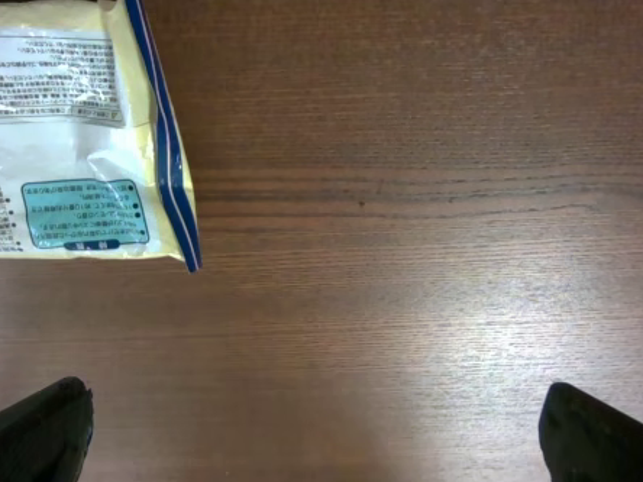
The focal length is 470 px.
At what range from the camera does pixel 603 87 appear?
250 millimetres

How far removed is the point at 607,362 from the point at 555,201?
12.4 centimetres

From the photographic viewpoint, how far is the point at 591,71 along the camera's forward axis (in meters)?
0.247

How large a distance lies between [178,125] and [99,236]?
2.78 inches

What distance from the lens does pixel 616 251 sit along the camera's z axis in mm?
285

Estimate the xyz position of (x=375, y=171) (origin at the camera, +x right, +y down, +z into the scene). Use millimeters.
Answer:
(30, -39, 260)

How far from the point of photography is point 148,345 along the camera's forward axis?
0.959ft

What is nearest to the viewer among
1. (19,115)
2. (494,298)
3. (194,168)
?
(19,115)

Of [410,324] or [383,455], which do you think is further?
[383,455]

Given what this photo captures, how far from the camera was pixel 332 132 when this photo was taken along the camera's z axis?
25.2 centimetres

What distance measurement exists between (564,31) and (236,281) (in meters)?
0.223

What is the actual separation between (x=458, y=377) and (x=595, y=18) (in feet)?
0.730

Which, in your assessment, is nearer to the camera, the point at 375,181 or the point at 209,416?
the point at 375,181

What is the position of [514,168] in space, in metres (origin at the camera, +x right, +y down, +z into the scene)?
(0.108, -0.041, 0.264)

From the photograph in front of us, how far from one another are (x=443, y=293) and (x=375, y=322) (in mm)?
45

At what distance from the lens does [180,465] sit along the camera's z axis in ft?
1.073

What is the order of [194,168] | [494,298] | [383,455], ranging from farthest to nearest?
[383,455] > [494,298] > [194,168]

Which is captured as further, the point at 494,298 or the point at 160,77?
the point at 494,298

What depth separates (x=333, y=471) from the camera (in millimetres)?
335

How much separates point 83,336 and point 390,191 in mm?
207

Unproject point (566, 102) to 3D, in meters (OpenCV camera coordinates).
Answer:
(0.132, -0.075, 0.252)

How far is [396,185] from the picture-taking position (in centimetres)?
26.4

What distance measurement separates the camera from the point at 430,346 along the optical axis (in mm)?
302
